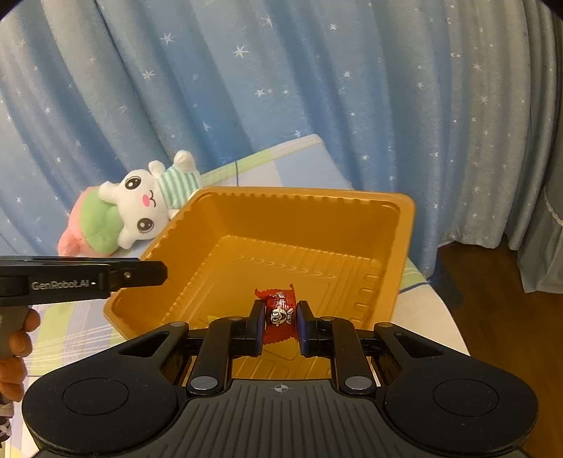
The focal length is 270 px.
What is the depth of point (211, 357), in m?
0.068
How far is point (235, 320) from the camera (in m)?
0.096
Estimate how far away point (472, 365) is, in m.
0.054
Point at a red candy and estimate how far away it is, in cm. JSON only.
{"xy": [280, 301], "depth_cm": 13.9}
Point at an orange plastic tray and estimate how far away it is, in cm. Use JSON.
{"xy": [341, 245], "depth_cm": 27.1}
